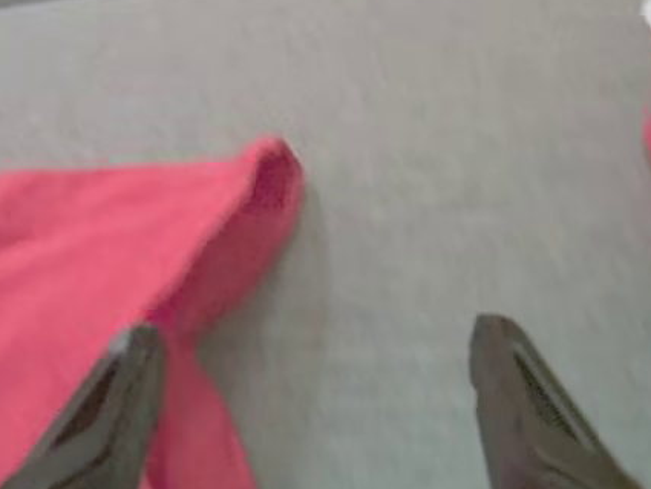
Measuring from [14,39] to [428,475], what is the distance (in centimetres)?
25.2

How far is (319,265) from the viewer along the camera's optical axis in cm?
19.1

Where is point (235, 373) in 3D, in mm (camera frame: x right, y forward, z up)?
(-21, 173, -30)

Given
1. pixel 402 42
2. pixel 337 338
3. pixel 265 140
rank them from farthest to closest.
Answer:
pixel 402 42 → pixel 265 140 → pixel 337 338

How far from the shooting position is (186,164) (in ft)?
0.70

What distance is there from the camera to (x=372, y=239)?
0.639 feet

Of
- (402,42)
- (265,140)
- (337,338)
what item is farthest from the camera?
(402,42)

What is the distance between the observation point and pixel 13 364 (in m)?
0.17

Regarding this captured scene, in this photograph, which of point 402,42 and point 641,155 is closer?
point 641,155

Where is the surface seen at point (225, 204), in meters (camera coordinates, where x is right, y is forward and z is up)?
(-0.025, 0.189, 0.010)

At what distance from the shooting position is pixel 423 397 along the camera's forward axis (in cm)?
16.3

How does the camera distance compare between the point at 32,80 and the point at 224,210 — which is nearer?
the point at 224,210

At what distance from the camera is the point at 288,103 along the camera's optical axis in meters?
0.24

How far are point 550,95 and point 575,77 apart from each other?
0.01 m

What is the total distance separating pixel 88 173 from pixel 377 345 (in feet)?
0.32

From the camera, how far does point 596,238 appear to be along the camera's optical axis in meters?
0.19

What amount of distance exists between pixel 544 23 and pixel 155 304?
0.17 meters

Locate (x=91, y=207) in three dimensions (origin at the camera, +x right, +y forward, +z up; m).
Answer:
(-0.063, 0.202, 0.010)

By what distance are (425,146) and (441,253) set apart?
4.1cm

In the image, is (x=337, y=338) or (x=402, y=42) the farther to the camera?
(x=402, y=42)

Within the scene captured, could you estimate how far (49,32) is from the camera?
0.31 meters

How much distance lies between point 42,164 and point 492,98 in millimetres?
141

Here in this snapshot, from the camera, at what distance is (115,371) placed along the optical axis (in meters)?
0.10
